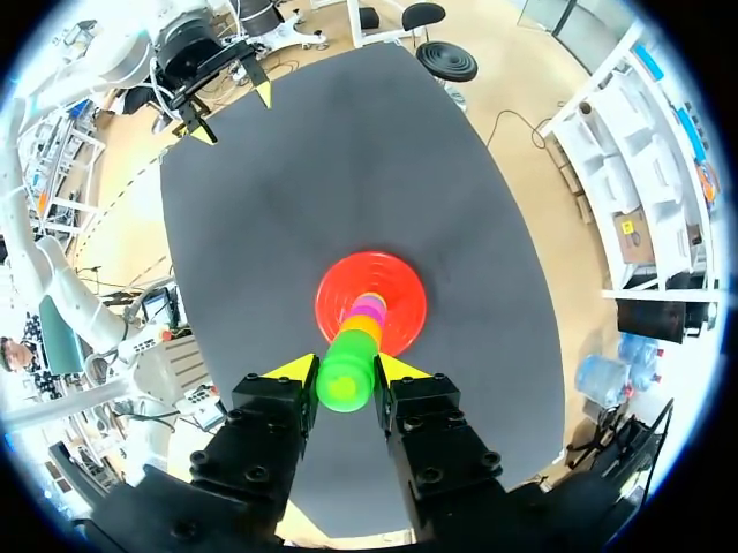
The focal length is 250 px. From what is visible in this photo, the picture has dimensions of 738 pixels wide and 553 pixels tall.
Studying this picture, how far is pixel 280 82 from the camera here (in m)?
0.428

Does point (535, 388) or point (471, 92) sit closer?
point (535, 388)

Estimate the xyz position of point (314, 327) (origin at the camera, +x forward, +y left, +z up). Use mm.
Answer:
(387, 67, -95)

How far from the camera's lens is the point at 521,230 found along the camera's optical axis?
35.0cm

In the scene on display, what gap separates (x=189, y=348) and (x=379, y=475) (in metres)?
0.616

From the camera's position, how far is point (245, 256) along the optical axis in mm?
408

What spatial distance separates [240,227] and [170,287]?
2.519 feet

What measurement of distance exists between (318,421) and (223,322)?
0.256m

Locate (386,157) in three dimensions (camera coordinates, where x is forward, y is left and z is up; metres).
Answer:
(0.386, -0.054, 0.193)

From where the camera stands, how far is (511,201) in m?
0.354

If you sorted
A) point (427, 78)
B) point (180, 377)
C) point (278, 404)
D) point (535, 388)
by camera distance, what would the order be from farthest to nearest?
1. point (180, 377)
2. point (427, 78)
3. point (535, 388)
4. point (278, 404)

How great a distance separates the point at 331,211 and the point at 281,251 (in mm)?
107

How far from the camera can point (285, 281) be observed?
39.6cm

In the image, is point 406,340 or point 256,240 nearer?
point 406,340

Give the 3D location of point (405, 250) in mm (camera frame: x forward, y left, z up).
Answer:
(376, -78, 29)

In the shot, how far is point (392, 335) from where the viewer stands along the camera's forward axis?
0.351 metres

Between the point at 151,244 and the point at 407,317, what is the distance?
194.4 cm

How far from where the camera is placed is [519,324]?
1.128 feet

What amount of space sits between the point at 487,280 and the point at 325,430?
385mm

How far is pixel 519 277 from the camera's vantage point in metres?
0.348

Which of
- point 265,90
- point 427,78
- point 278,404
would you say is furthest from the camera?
point 427,78

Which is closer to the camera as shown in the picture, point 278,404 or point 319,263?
point 278,404

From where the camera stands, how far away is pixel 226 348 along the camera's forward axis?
40.5 cm
